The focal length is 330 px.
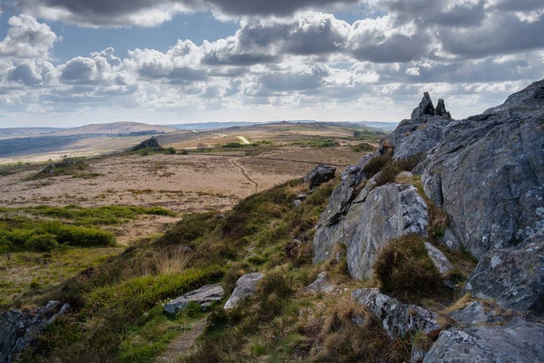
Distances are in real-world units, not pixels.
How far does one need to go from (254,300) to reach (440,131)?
1106cm

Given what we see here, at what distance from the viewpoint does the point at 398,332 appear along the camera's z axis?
5000mm

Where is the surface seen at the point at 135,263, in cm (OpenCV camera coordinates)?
(-649, 392, 1586)

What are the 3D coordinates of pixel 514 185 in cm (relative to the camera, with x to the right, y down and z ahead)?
(447, 8, 614)

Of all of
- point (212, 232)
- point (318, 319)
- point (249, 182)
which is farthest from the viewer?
point (249, 182)

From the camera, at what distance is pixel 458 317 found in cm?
456

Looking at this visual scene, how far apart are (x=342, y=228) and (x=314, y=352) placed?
512 cm

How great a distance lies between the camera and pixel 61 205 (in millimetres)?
40781

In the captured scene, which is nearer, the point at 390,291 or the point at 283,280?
the point at 390,291

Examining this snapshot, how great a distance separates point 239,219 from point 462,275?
14725 mm

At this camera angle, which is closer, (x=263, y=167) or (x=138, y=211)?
(x=138, y=211)

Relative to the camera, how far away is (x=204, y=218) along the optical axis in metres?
24.8

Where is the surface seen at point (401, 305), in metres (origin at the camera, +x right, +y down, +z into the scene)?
(2.04, 1.94, 5.23)

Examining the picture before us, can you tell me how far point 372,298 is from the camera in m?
5.74

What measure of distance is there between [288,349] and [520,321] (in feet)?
11.6

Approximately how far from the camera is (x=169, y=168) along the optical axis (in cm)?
7650

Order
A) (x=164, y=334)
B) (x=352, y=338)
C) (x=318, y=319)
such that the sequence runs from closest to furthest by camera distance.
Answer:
(x=352, y=338)
(x=318, y=319)
(x=164, y=334)

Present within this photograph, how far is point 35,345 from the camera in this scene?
1010 cm

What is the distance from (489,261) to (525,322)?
3.71ft

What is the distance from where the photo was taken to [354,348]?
5.10m

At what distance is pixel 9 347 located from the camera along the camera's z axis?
10547 mm

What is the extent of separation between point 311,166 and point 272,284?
217 feet

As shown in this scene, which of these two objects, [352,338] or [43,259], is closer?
[352,338]
